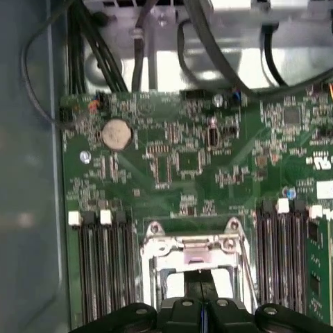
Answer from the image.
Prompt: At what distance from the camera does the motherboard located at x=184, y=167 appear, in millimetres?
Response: about 193 millimetres

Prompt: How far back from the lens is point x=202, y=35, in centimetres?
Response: about 12.9 centimetres

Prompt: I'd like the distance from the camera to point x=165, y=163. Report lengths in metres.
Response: about 0.194 metres

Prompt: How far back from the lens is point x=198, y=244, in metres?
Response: about 0.186 metres

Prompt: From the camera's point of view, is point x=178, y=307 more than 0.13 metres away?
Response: no

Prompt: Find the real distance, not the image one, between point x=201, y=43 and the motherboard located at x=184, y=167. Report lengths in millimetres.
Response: about 94 millimetres

